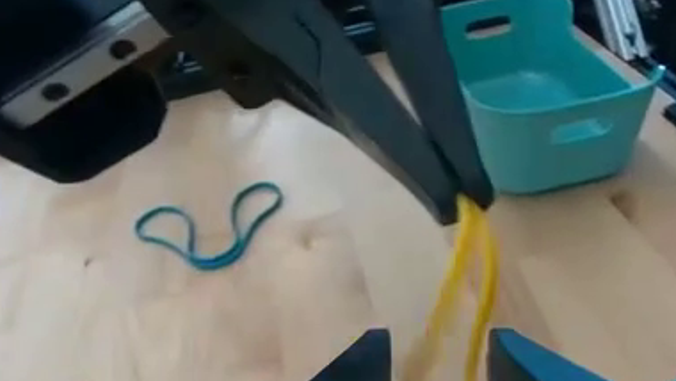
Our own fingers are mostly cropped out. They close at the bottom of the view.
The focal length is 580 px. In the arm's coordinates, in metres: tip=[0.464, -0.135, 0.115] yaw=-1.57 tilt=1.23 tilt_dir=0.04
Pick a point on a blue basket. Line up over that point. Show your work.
Blue basket: pixel (557, 113)
Spot straight below the gripper: below the picture
Offset right in the picture ≈ 0.066 m
Offset up in the picture ≈ 0.194 m
Picture right, in the arm's axes = (cos(yaw), sin(yaw)) = (cos(-1.57), sin(-1.57)) = (0.001, -1.000)
Picture up, in the arm's axes = (-sin(yaw), cos(yaw)) = (1.000, 0.001)
Move = offset right · picture right + offset up · picture up = 0.066 · (0.001, -1.000) + 0.194 · (1.000, 0.001) = (0.194, -0.066) m
Goal = tip + move = (0.464, -0.135) + (0.194, -0.066) = (0.658, -0.201) m
Distance to move = √(0.194² + (-0.066)²) = 0.205 m
Lined up before the move (within 0.02 m)? 0.205 ≥ 0.02, so no
